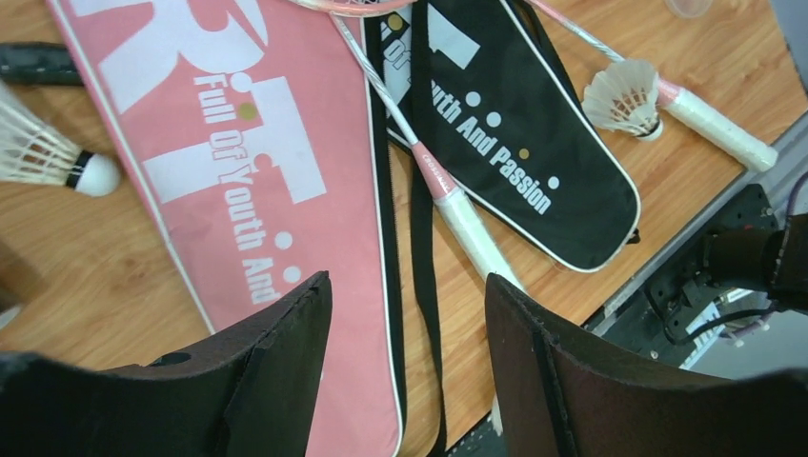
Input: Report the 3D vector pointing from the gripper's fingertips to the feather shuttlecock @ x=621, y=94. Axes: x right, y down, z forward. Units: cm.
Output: (19.0, -14.1, 21.7)
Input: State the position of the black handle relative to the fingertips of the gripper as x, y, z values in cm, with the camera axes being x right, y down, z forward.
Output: (-22.0, -11.7, 9.2)
